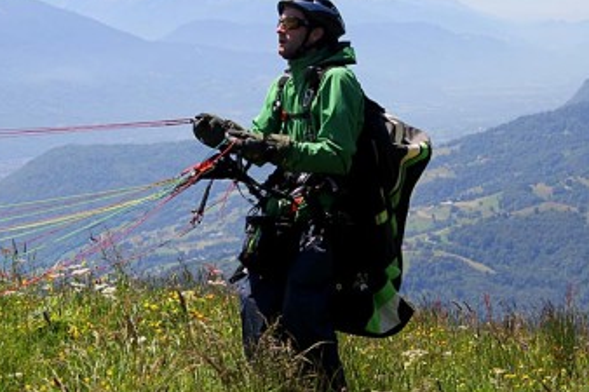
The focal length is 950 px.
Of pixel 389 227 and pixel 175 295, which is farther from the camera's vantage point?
pixel 175 295

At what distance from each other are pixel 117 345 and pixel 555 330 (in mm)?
4885

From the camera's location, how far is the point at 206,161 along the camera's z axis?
16.7 ft

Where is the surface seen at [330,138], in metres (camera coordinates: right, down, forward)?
(0.18, -0.30, 4.93)

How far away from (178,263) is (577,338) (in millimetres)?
4043

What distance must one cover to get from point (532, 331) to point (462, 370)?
241 cm

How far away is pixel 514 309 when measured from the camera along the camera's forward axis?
406 inches

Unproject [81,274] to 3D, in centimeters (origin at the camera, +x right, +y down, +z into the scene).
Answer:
(-160, 59, 710)

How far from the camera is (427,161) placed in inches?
208

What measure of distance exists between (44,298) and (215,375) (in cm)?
288

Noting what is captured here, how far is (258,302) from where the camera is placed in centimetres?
533

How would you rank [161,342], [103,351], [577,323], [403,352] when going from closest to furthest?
[103,351]
[161,342]
[403,352]
[577,323]

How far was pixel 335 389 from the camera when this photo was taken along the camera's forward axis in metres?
5.09

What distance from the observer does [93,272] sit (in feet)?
24.5

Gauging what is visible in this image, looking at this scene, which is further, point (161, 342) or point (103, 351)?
point (161, 342)

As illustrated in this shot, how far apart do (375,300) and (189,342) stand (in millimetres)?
1348

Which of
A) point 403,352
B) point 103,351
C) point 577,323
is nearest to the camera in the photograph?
point 103,351

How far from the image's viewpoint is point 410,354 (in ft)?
20.7

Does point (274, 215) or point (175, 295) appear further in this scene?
point (175, 295)

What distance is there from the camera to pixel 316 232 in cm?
516

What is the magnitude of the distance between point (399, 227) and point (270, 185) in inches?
30.8

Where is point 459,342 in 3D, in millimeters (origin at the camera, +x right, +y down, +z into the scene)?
(1402, 1245, 8296)

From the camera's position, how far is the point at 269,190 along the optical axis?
5.38 m
